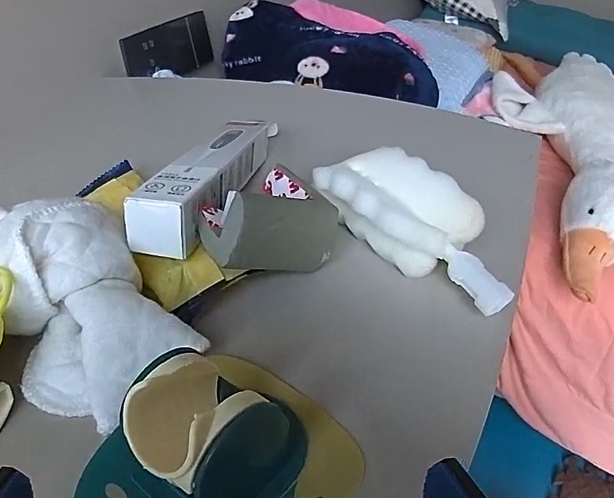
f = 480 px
### i need the depth for the surface at x=169, y=318
Roughly is fine. Spell it out.
One hundred seventy millimetres.

### Say whether the goose plush seen at x=594, y=161 sits closer to the lens than the white carton box seen at x=195, y=193 does. True or false?
False.

### Which is farther out, the white towel seen at x=70, y=286 or the grey paper cup seen at x=281, y=236?
The grey paper cup.

### Could you estimate how far the yellow wrapper seen at x=180, y=275 is from the camera? Roughly is fine. Spell it out.
Two hundred millimetres.

